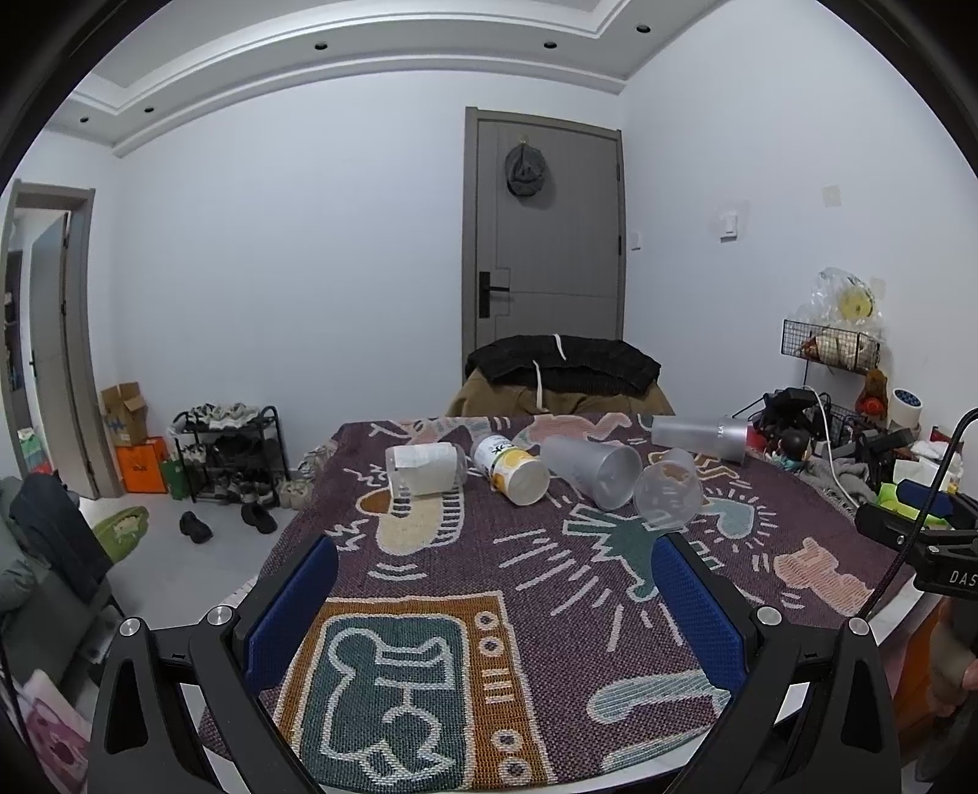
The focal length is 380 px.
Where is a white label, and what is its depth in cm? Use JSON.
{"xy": [426, 469], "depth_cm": 48.8}
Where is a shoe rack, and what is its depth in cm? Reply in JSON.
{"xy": [233, 451], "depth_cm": 163.9}
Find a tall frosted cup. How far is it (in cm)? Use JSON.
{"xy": [700, 437], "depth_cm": 61.9}
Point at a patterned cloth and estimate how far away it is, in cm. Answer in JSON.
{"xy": [550, 611], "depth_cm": 30.7}
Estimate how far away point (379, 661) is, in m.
0.244
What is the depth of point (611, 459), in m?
0.453
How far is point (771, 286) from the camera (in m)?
0.916
